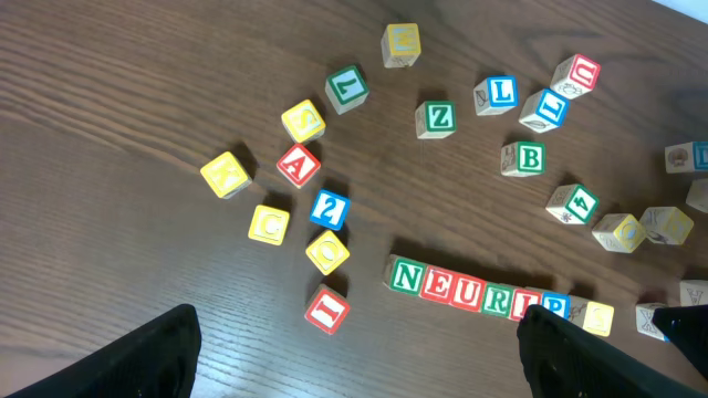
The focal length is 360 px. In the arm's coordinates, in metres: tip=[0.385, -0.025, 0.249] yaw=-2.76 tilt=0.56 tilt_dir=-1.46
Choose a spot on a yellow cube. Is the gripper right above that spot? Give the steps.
Yellow cube: at (328, 253)
Spot straight below the gripper: (312, 257)
Gap right in the image ≈ 0.013 m
Gap up in the image ≈ 0.002 m
Image right, in the arm's axes = (cos(yaw), sin(yaw)) = (cos(-2.76), sin(-2.76)) = (-0.928, -0.372)
Image up, in the arm's axes = (-sin(yaw), cos(yaw)) = (0.372, -0.928)
Move = gap right × image right + gap up × image up = 0.013 × (-0.928, -0.372) + 0.002 × (0.372, -0.928) = (-0.011, -0.007) m
Goal = tip + move = (0.385, -0.025) + (-0.011, -0.007) = (0.374, -0.032) m
Distance to move = √((-0.011)² + (-0.007)²) = 0.013 m
Lined up (within 0.02 m)? 0.013 < 0.02, so yes
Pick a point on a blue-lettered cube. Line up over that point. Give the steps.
Blue-lettered cube: at (495, 92)
Spot straight below the gripper: (312, 257)
Gap right in the image ≈ 0.173 m
Gap up in the image ≈ 0.160 m
Image right, in the arm's axes = (cos(yaw), sin(yaw)) = (cos(-2.76), sin(-2.76)) = (-0.928, -0.372)
Image up, in the arm's axes = (-sin(yaw), cos(yaw)) = (0.372, -0.928)
Move = gap right × image right + gap up × image up = 0.173 × (-0.928, -0.372) + 0.160 × (0.372, -0.928) = (-0.101, -0.213) m
Goal = tip + move = (0.385, -0.025) + (-0.101, -0.213) = (0.284, -0.238) m
Distance to move = √((-0.101)² + (-0.213)²) = 0.236 m
Lined up to begin with (within 0.02 m)? 0.236 ≥ 0.02, so no
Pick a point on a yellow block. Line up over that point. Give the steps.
Yellow block: at (303, 122)
Spot straight below the gripper: (312, 257)
Gap right in the image ≈ -0.011 m
Gap up in the image ≈ 0.120 m
Image right, in the arm's axes = (cos(yaw), sin(yaw)) = (cos(-2.76), sin(-2.76)) = (-0.928, -0.372)
Image up, in the arm's axes = (-sin(yaw), cos(yaw)) = (0.372, -0.928)
Move = gap right × image right + gap up × image up = -0.011 × (-0.928, -0.372) + 0.120 × (0.372, -0.928) = (0.055, -0.107) m
Goal = tip + move = (0.385, -0.025) + (0.055, -0.107) = (0.440, -0.132) m
Distance to move = √(0.055² + (-0.107)²) = 0.120 m
Lined up to begin with (within 0.02 m)? 0.120 ≥ 0.02, so no
